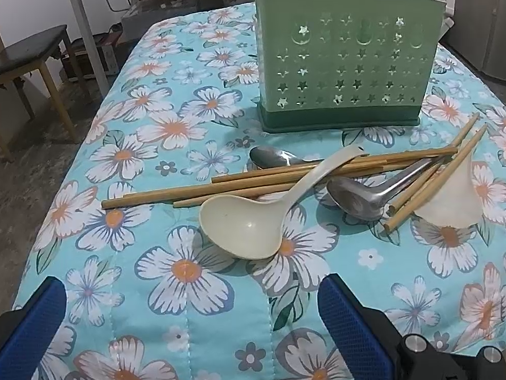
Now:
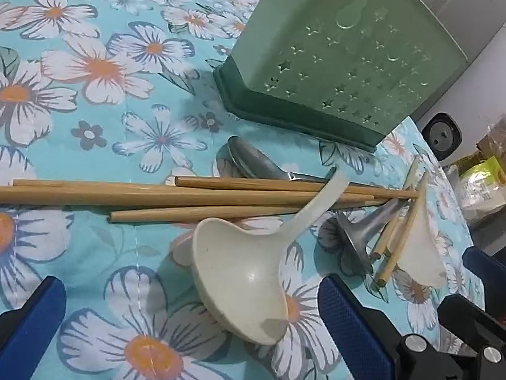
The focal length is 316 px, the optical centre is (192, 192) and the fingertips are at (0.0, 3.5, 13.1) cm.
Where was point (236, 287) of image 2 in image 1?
[235, 229]
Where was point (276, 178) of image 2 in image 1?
[281, 165]
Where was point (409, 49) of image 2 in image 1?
[376, 27]
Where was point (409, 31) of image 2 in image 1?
[364, 14]
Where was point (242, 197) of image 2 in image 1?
[254, 181]
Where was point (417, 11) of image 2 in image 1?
out of view
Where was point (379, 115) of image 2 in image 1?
[397, 91]
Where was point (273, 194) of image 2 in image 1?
[277, 175]
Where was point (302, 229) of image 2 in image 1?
[299, 194]
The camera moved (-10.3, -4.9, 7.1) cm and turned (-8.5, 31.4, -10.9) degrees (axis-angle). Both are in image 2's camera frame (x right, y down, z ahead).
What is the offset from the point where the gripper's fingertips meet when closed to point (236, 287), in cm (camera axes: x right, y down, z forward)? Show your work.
Match in image 1: (235, 229)
Lens distortion: small
Without the rotation = (235, 229) rotated by (8.5, -31.4, 10.9) degrees = (51, 172)
Shift in x = 51 - 236 = -185 px
Pixels from centre = 51 - 192 = -141 px
Depth = (focal length · move right - pixels from centre · move ahead) / shift = (316 · (-10.3) - (-141) · 7.1) / (-185) = (-3254.8 - (-1001.1)) / (-185) = -2253.7 / (-185) = 12.2 cm
Right of the camera ≈ 1.8 cm
Down from the camera ≈ 3.8 cm
From the fingertips = (right, down, depth) - fingertips = (1.8, 3.8, 12.2) - (0.0, 3.5, 13.1) = (1.8, 0.3, -0.9) cm
Between the fingers? yes
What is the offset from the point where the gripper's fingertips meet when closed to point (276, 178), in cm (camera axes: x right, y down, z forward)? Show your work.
Match in image 1: (281, 165)
Lens distortion: small
Without the rotation = (281, 165) rotated by (8.5, -31.4, 10.9) degrees = (112, 117)
Shift in x = 112 - 276 = -164 px
Pixels from centre = 112 - 192 = -80 px
Depth = (focal length · move right - pixels from centre · move ahead) / shift = (316 · (-10.3) - (-80) · 7.1) / (-164) = (-3254.8 - (-568)) / (-164) = -2686.8 / (-164) = 16.4 cm
Right of the camera = (x - centre x) · depth / focal length = (276 - 192) · 16.4 / 316 = 4.4 cm
Down from the camera = (y - centre y) · depth / focal length = (178 - 192) · 16.4 / 316 = -0.7 cm
From the fingertips = (right, down, depth) - fingertips = (4.4, -0.7, 16.4) - (0.0, 3.5, 13.1) = (4.4, -4.2, 3.3) cm
Between the fingers? no
